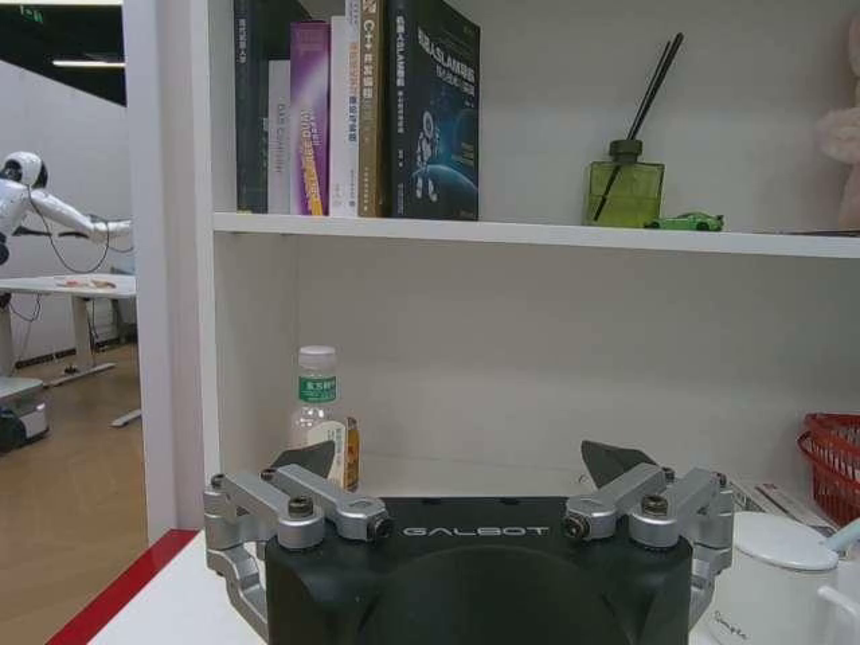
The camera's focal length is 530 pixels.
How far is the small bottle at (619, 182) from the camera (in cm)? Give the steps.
Real size ≈ 9.1 cm
Opposite edges: (588, 180), (662, 187)
Size in pixels = √((662 − 588)² + (187 − 180)²) = 74 px
Depth = focal length × real size / size in pixels = 530 × 9.1 / 74 = 65.2 cm
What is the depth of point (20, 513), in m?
2.00
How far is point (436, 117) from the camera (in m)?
0.60
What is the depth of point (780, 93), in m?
0.66
